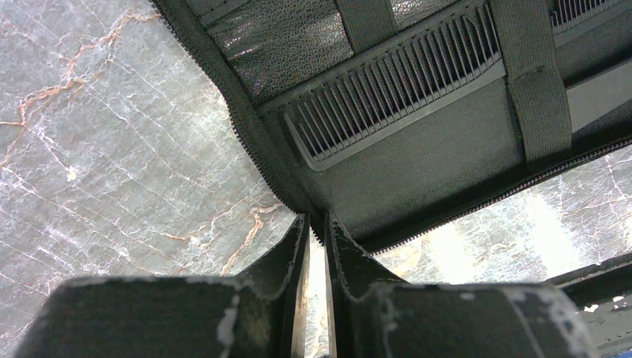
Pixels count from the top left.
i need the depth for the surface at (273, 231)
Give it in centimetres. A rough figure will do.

16 cm.

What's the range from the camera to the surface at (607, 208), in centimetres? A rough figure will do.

17 cm.

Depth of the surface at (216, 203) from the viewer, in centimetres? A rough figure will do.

15 cm.

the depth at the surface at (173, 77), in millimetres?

124 mm.

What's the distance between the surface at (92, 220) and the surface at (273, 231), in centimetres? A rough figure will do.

8 cm.

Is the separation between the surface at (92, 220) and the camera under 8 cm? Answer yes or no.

No.

